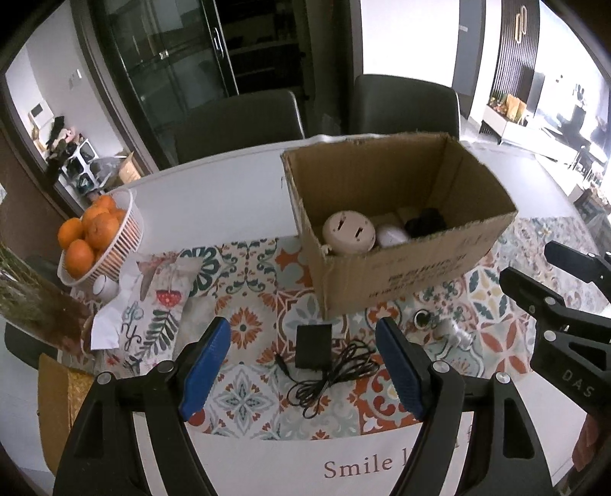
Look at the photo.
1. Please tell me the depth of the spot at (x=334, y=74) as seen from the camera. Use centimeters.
113.4
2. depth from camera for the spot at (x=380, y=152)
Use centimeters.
25.9
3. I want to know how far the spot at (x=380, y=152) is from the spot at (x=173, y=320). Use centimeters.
35.2
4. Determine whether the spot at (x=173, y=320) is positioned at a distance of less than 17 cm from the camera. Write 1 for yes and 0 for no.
0
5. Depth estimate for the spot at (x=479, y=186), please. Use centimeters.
22.6
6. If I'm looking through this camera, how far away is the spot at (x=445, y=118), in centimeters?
57.7
